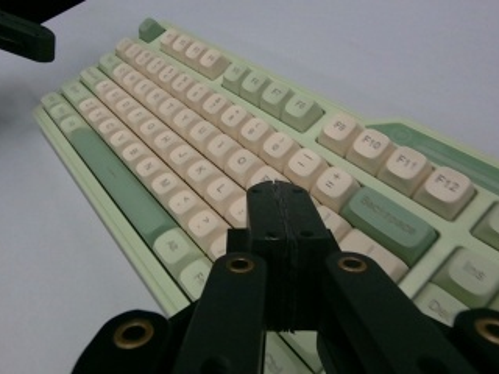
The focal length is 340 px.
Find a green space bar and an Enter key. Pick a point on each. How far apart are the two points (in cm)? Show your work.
Green space bar: pixel (152, 222), depth ≈ 17.6 cm
Enter key: pixel (395, 228), depth ≈ 13.8 cm
Difference in the image plane ≈ 11.0 cm
Depth difference = 17.6 - 13.8 = 3.8 cm
Total distance = √(difference in the image plane² + depth difference²) = √(11.0² + 3.8²) = 11.6 cm
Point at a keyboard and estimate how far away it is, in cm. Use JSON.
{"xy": [176, 125], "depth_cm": 21.4}
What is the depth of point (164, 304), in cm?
15.5
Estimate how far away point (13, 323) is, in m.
0.19
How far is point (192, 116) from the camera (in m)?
0.21
